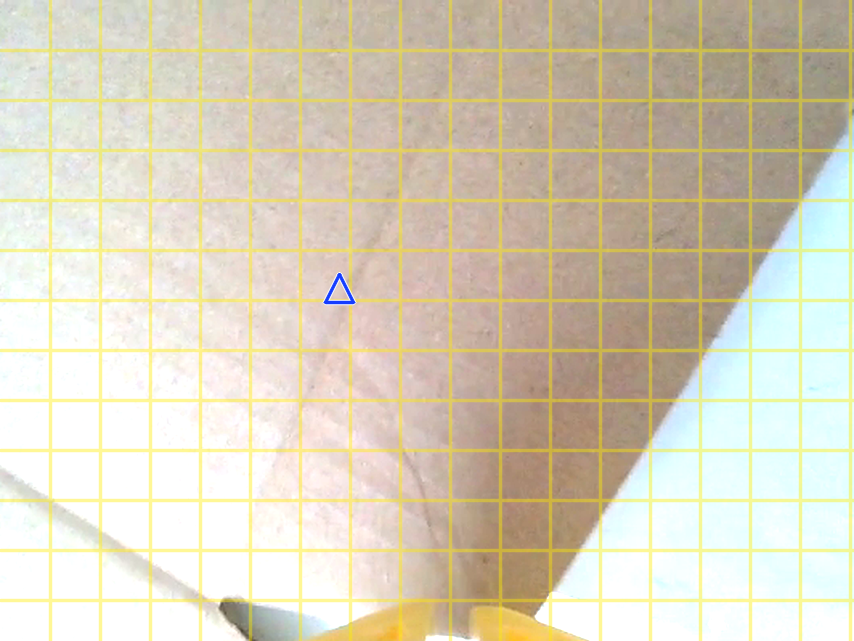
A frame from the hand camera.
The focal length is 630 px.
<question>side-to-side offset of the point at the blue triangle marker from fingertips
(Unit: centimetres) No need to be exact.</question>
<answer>2 centimeters to the left</answer>
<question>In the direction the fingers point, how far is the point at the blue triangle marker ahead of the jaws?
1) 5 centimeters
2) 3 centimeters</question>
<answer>2)</answer>
